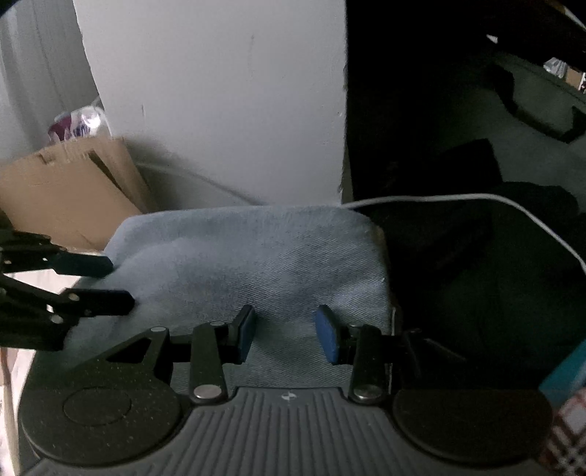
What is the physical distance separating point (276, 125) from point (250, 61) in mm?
62

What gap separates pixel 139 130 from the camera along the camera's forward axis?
21.8 centimetres

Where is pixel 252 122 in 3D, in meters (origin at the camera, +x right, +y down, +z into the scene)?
(-0.035, -0.109, 0.213)

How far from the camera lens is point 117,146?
0.207m

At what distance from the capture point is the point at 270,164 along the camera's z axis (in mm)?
246

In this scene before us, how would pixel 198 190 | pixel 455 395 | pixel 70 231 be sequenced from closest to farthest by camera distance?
pixel 455 395 → pixel 198 190 → pixel 70 231

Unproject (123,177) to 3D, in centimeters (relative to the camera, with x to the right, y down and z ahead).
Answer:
(-16.9, -7.2, 22.4)

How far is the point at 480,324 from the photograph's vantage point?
200mm

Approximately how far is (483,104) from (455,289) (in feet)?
0.851

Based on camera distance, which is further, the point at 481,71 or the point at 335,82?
the point at 481,71

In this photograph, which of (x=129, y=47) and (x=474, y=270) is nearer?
(x=129, y=47)

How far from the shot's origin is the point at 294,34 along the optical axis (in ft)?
0.493

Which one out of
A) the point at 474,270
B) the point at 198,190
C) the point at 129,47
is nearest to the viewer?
the point at 129,47

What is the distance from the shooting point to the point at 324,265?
0.526ft

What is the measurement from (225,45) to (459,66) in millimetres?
300

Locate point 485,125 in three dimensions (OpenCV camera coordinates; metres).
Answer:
(0.266, -0.172, 0.277)

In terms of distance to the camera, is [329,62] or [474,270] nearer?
[329,62]

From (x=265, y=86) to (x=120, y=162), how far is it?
0.156m

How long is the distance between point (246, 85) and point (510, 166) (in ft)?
1.194

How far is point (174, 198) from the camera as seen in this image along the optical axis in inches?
11.17

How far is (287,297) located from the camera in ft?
0.487

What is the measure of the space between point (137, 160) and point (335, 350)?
0.272m

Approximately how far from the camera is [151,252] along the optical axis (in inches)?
7.08
